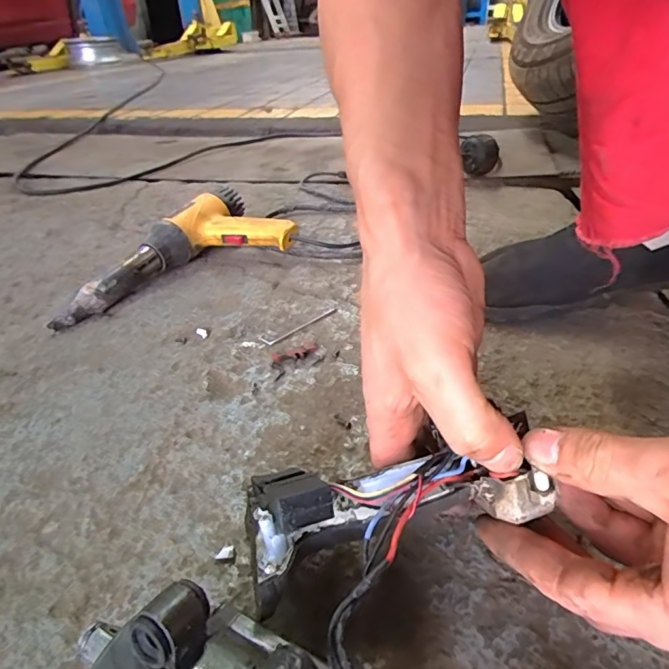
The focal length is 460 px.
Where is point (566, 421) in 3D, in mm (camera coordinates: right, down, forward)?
(167, 62, 330)

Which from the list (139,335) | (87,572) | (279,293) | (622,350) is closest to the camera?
(87,572)

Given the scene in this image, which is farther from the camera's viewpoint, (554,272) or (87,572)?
(554,272)

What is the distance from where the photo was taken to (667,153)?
0.276 meters

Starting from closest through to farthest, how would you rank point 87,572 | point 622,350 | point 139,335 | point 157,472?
point 87,572 → point 157,472 → point 622,350 → point 139,335

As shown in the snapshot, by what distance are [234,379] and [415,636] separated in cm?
24.0

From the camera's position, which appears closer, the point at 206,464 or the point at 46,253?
the point at 206,464

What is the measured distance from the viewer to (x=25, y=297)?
1.808ft

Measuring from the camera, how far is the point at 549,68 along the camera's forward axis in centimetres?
86.9

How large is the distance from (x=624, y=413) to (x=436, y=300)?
0.227m

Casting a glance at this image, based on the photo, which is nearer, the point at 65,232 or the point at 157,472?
the point at 157,472

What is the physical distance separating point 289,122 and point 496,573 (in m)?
1.349

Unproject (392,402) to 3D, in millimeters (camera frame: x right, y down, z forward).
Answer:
(29, 33, 225)

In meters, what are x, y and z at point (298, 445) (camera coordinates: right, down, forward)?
(-0.026, 0.079, 0.325)

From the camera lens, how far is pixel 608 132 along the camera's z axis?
10.58 inches

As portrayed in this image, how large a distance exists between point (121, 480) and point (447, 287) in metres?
0.250

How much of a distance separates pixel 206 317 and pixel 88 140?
47.53 inches

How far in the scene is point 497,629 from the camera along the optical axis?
218 millimetres

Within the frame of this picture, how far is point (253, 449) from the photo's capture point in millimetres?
324

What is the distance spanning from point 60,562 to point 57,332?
27.9 centimetres

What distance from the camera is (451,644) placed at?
21.2 centimetres

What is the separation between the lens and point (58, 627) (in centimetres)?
22.9

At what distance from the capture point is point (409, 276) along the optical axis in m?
0.207
